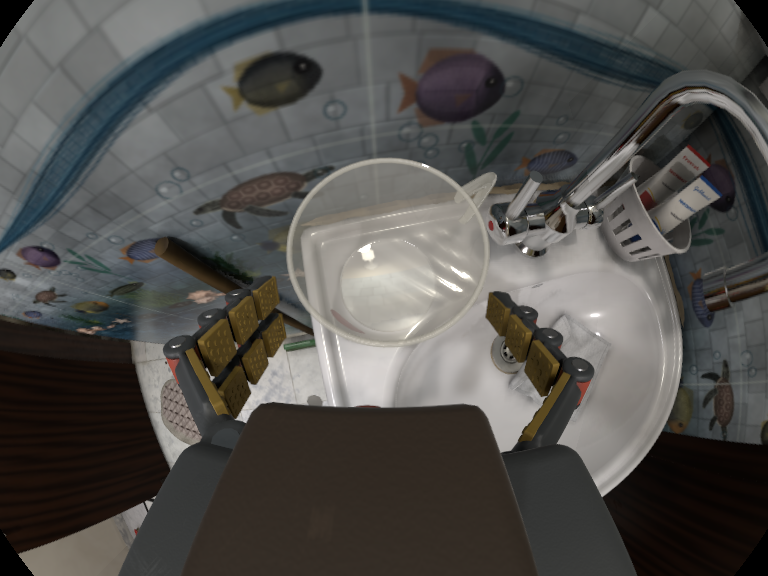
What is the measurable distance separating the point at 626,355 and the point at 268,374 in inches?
48.90

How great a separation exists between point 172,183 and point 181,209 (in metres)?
0.037

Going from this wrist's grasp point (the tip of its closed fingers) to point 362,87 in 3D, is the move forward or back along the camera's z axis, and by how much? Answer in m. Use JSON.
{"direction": "back", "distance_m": 0.040}

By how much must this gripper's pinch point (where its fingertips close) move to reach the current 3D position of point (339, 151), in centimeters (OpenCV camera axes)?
(-3.2, -11.1, 1.2)

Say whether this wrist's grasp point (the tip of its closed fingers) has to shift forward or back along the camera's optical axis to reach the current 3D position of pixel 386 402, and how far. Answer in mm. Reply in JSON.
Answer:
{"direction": "forward", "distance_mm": 71}

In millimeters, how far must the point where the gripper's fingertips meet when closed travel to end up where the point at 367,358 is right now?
98

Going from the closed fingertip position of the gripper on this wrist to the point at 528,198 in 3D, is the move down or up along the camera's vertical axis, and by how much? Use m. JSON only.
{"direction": "up", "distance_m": 0.076}

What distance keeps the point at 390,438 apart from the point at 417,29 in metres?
0.163

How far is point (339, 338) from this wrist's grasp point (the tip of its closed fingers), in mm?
102

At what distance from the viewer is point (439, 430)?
0.028 m

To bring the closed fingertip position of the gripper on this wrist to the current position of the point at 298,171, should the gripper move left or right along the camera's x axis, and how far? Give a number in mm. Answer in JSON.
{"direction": "left", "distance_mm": 66}

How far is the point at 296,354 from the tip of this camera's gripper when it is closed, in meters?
1.073

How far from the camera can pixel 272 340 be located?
0.499 feet

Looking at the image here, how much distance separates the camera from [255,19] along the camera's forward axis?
0.070 metres

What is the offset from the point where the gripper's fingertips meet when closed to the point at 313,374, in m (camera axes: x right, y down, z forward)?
(-0.303, 0.361, 0.942)

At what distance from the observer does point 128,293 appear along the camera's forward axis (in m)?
0.293

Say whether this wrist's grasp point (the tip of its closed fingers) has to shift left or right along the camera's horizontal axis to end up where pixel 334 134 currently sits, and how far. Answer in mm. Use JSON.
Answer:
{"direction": "left", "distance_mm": 33}

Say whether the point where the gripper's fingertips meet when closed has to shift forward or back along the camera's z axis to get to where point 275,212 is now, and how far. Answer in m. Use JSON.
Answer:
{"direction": "forward", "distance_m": 0.067}

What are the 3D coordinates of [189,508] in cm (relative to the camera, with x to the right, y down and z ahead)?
(-3.5, 3.9, 2.8)

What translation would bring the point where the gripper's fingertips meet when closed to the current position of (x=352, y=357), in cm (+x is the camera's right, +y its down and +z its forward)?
(-2.9, 5.4, 8.1)
